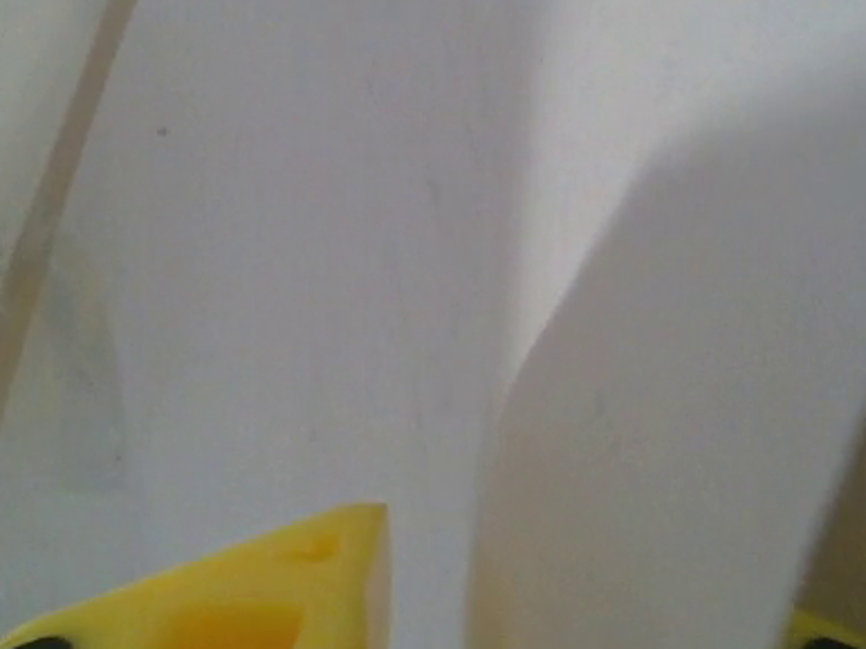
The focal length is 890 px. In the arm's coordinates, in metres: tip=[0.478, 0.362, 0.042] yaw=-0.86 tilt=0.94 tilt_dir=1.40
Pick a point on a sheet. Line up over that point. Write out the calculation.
Sheet: pixel (705, 407)
Going straight down, the gripper lands at: (560, 532)
Gap right in the picture ≈ 0.022 m
Gap up in the picture ≈ 0.014 m
Picture right, in the arm's axes = (cos(yaw), sin(yaw)) = (cos(-0.86), sin(-0.86)) = (0.652, -0.758)
Picture up, in the arm's axes = (-sin(yaw), cos(yaw)) = (0.758, 0.652)
Move = gap right * picture right + gap up * picture up = 0.022 * (0.652, -0.758) + 0.014 * (0.758, 0.652) = (0.025, -0.008) m
New position = tip + move = (0.478, 0.362) + (0.025, -0.008) = (0.503, 0.354) m
Distance to move = sqrt(0.025^2 + (-0.008)^2) = 0.026 m
Lined up to begin with (within 0.02 m)? 0.026 >= 0.02, so no
